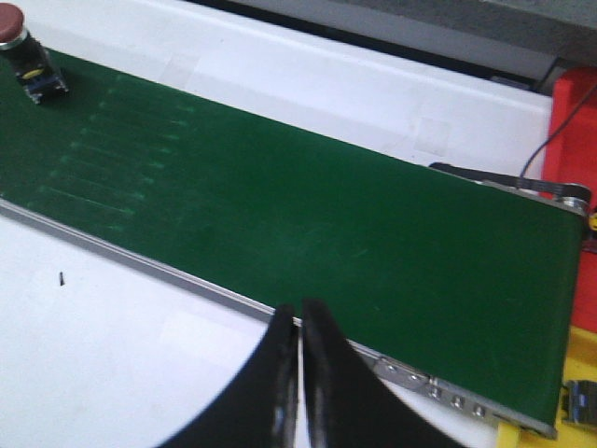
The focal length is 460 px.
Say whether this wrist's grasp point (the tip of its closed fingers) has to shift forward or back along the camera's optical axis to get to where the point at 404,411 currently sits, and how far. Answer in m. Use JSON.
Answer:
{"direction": "back", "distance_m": 0.048}

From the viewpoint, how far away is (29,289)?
39.9cm

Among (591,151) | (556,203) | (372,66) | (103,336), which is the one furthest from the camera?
(372,66)

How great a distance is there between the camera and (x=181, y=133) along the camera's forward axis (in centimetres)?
37.7

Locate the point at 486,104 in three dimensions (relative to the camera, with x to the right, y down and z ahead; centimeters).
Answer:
(19.3, -11.0, 46.8)

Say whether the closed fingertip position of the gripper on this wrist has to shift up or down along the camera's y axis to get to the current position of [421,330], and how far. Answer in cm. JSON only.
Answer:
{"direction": "down", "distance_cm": 4.6}

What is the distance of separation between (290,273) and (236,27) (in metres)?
0.327

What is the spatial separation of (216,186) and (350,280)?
12.5 cm

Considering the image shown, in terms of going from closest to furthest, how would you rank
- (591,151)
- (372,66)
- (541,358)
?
(541,358) < (591,151) < (372,66)

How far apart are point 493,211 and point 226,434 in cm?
31.9

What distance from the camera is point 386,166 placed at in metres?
0.358

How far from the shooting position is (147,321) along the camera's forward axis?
0.382 metres

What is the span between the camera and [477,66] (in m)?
0.484

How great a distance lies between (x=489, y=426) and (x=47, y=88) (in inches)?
17.35

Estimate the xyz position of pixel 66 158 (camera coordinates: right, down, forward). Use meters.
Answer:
(-0.184, -0.044, 0.373)

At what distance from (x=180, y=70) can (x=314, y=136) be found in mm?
208

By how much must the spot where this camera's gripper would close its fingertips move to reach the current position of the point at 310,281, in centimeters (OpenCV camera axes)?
(0.7, 1.6, 20.6)

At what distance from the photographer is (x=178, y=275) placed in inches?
13.07

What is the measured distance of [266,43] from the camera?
0.511m

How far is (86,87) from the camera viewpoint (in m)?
0.404

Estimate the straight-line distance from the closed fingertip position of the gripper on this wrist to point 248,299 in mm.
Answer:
208

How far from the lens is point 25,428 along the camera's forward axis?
1.144ft

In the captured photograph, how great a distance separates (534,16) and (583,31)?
4.2cm

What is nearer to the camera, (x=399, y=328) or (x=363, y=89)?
(x=399, y=328)

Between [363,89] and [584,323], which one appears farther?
[363,89]

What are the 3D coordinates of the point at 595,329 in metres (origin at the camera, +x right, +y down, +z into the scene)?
(0.221, 0.085, 0.341)

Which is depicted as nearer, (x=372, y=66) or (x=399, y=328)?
(x=399, y=328)
